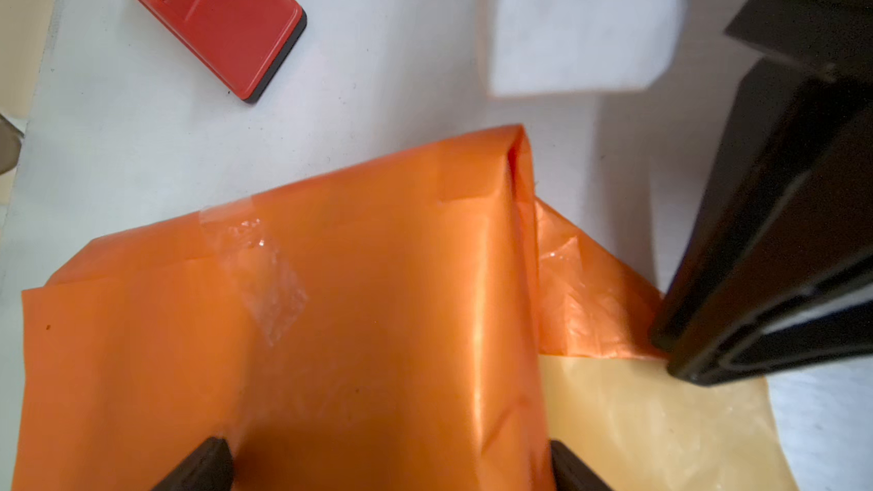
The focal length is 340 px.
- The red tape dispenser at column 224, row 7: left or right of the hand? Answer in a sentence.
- With the gripper as reference, the red tape dispenser at column 224, row 7 sits to the left.
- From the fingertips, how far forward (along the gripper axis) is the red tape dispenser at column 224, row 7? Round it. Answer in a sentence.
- Looking down the gripper's axis, the fingertips are behind the red tape dispenser at column 224, row 7 by 15cm.
